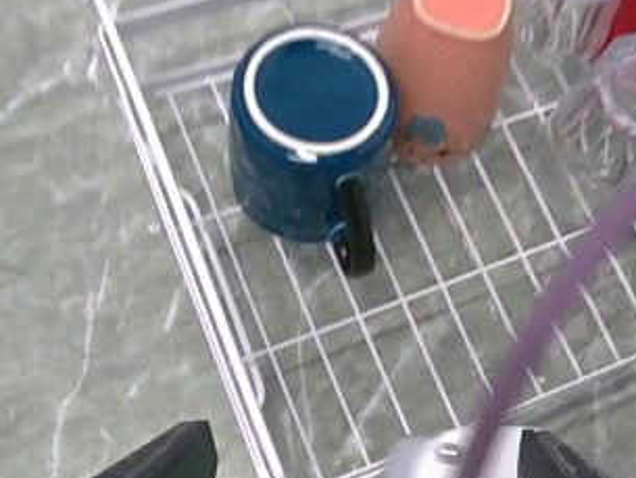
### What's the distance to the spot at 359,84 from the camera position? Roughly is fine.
~0.41 metres

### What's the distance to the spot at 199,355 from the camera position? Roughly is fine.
~0.49 metres

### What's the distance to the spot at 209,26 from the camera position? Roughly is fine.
~0.58 metres

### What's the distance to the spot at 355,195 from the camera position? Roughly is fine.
~0.41 metres

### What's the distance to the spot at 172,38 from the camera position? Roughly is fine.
~0.58 metres

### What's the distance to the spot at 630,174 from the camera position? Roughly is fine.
~0.45 metres

